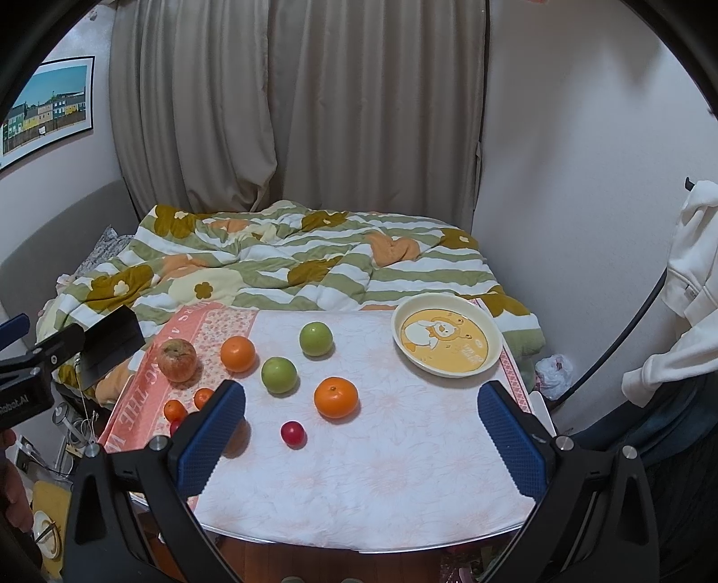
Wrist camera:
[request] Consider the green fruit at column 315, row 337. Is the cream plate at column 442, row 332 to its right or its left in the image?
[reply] right
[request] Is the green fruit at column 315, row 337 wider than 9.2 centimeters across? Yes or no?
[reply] no
